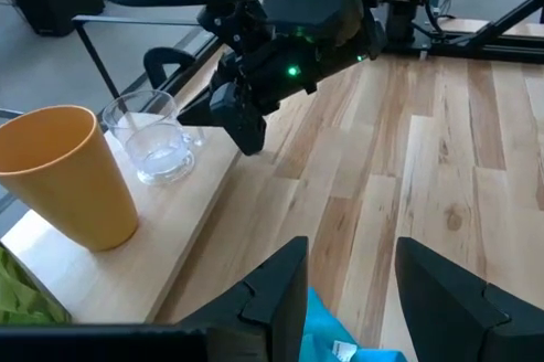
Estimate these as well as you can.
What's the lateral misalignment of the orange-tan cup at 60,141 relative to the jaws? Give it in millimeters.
Left 248 mm

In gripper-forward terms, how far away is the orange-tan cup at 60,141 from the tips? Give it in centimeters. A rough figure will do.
Around 21 cm

